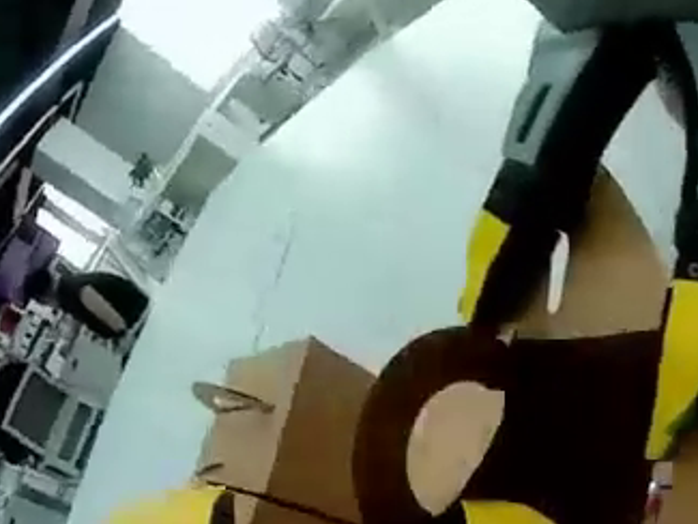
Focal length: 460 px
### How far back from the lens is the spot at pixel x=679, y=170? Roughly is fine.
0.22 m.

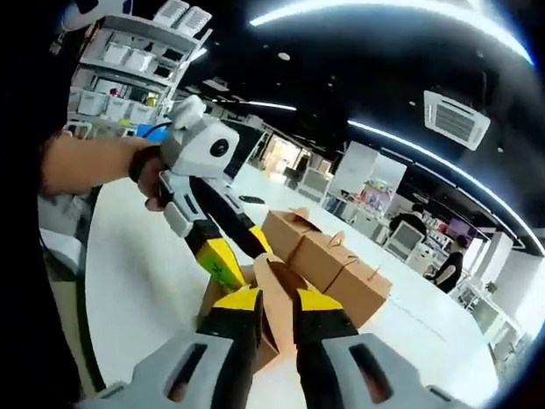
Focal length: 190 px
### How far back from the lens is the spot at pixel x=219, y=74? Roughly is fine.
3.98 m.

